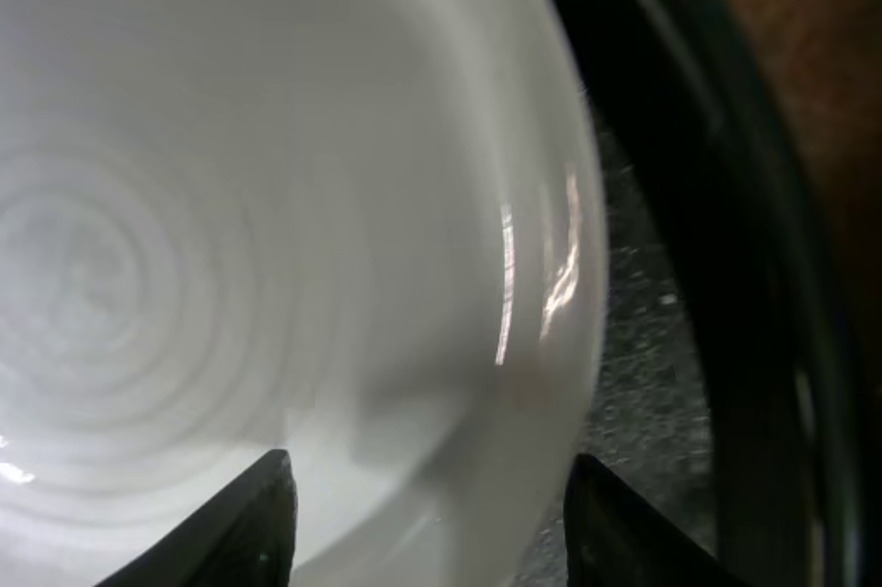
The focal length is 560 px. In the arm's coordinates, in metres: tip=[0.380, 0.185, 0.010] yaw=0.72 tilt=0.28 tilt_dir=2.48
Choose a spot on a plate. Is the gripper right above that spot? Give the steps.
Plate: pixel (133, 262)
Going straight down, the gripper lands at: (423, 449)
Gap right in the image ~ -0.055 m
Gap up in the image ~ 0.035 m
Image right, in the arm's axes = (cos(yaw), sin(yaw)) = (cos(0.72), sin(0.72)) = (0.752, 0.659)
Image up, in the arm's axes = (-sin(yaw), cos(yaw)) = (-0.659, 0.752)
Move = gap right * image right + gap up * image up = -0.055 * (0.752, 0.659) + 0.035 * (-0.659, 0.752) = (-0.064, -0.010) m
Goal = tip + move = (0.380, 0.185) + (-0.064, -0.010) = (0.316, 0.175) m
Length of the move = sqrt((-0.064)**2 + (-0.010)**2) = 0.065 m
Lined up (within 0.02 m)? 0.065 >= 0.02, so no
